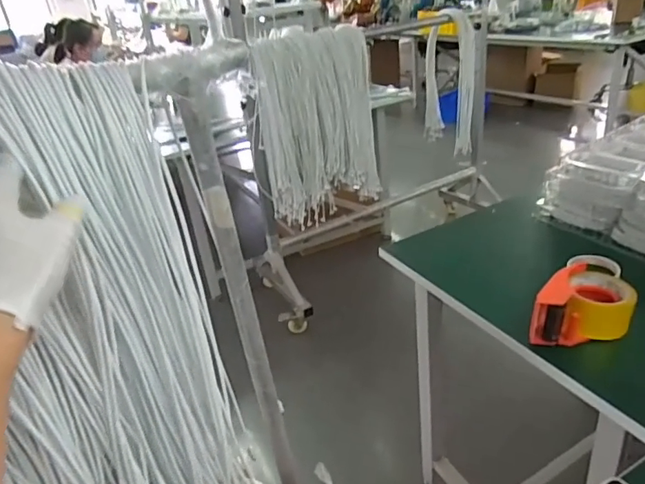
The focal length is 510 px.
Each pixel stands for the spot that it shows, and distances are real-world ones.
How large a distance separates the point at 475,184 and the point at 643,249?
162.9cm

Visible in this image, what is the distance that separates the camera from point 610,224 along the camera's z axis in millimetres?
965

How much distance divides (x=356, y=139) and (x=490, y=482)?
1.259 m

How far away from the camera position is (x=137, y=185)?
1.476 ft

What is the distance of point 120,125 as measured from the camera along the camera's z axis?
0.442 m

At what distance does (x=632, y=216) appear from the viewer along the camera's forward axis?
0.927m

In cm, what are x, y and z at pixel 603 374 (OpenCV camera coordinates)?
(39.7, 18.7, 71.7)

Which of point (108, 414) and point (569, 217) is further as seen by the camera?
point (569, 217)

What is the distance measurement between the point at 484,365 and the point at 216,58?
99.7cm

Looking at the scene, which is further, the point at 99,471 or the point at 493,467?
the point at 493,467

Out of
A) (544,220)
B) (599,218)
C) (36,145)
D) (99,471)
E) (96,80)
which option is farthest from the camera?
(544,220)

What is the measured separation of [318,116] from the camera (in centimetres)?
182.2

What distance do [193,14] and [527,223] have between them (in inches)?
80.26

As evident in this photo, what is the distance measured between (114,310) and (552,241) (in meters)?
0.921

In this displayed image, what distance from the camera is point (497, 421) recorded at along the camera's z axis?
1180mm

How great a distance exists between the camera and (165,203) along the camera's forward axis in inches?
18.64

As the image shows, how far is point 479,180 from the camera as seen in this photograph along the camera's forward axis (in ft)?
8.238

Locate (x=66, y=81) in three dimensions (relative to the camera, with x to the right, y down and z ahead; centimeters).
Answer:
(-21.8, -13.7, 43.0)

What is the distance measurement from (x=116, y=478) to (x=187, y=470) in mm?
79

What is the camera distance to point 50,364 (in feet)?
1.423

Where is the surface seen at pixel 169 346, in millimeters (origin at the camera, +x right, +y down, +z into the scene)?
(-153, 104, 507)

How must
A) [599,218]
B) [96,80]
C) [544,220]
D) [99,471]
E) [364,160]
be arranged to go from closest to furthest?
[96,80]
[99,471]
[599,218]
[544,220]
[364,160]

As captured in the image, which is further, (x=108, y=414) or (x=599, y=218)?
(x=599, y=218)
